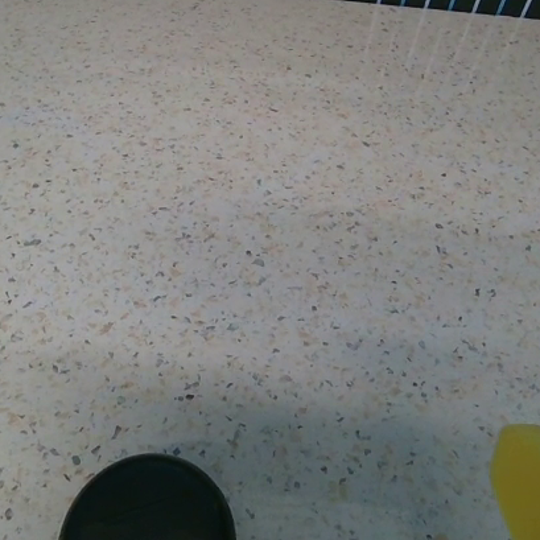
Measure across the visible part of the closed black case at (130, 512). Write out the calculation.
Actual size ≈ 4.6 cm
Edges: (67, 512), (230, 512)
Size in the image = 230 − 67 = 163 px
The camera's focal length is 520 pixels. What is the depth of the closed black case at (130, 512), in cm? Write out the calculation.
Distance from the camera = focal length × actual size / size in the image = 520 × 4.6 / 163 = 14.7 cm
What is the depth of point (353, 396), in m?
0.19
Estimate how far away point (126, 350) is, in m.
0.20
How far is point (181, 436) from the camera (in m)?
0.18
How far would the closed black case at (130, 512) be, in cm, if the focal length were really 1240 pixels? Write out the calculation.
Distance from the camera = focal length × actual size / size in the image = 1240 × 4.6 / 163 = 35.0 cm
